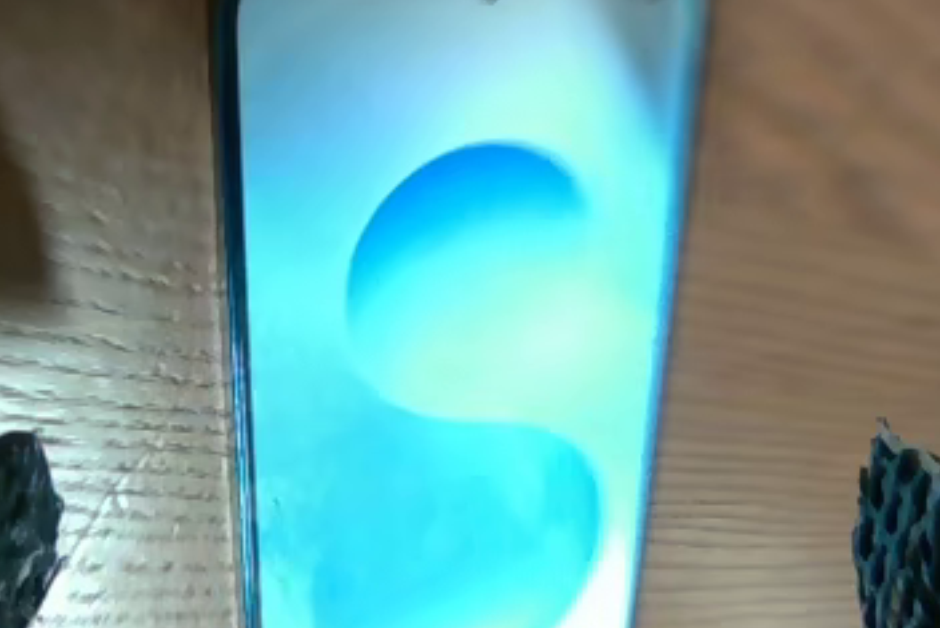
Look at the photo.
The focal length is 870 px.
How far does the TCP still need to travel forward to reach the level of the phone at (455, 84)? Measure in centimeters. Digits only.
4.2
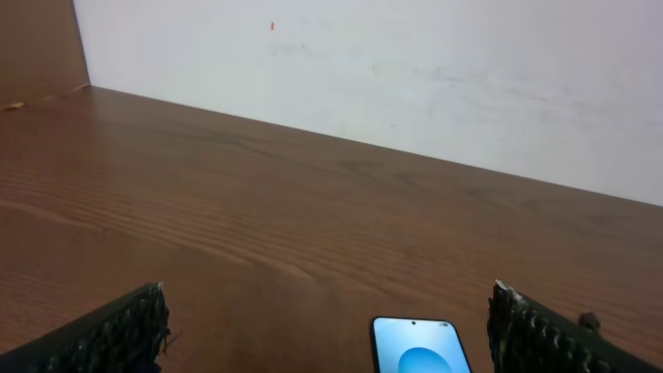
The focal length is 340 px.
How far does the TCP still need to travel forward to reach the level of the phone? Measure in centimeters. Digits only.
11.8
